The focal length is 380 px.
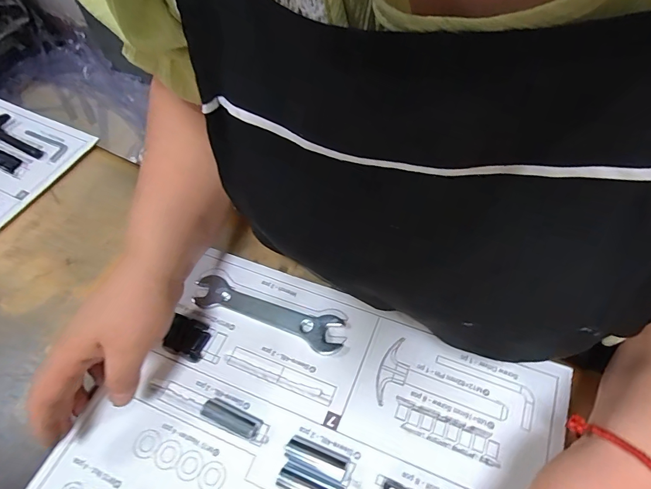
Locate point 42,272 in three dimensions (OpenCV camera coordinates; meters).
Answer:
(-0.295, 0.030, 0.433)

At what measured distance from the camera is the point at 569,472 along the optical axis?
0.641 ft

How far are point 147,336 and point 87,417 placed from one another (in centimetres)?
10.7

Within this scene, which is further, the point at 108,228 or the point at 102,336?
the point at 108,228

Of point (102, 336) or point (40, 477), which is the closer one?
point (102, 336)

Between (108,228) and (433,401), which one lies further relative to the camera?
(108,228)

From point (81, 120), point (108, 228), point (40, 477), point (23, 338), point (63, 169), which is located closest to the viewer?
point (40, 477)

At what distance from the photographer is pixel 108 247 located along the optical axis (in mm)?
441

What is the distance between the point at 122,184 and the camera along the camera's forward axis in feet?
1.591

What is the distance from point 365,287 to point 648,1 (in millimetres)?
175

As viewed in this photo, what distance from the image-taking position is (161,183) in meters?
0.324

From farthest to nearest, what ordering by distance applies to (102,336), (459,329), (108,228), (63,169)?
1. (63,169)
2. (108,228)
3. (102,336)
4. (459,329)

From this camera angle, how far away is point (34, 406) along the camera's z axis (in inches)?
10.96

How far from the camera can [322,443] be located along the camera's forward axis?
11.86 inches

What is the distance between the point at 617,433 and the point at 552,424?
0.098m

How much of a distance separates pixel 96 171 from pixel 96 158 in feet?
0.067

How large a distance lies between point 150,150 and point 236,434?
0.802ft

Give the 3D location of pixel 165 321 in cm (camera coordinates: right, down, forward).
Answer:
(-12.2, 6.0, 31.0)

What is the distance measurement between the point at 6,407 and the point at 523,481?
42.8cm

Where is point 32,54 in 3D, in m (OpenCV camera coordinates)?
(-1.392, -0.913, 1.977)

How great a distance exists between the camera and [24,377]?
0.373m

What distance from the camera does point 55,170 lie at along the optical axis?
0.513m

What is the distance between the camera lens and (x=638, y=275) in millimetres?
156
